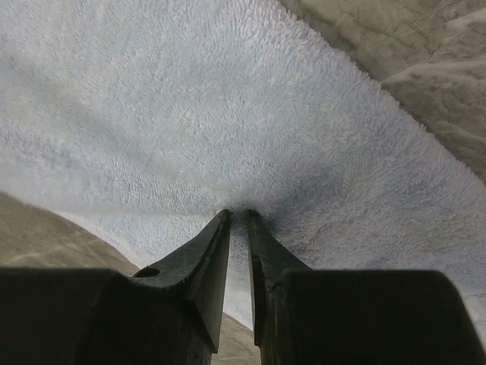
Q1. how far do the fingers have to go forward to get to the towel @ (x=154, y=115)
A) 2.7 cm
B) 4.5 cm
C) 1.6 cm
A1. C

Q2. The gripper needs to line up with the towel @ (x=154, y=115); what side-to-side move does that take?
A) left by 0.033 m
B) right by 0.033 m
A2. A

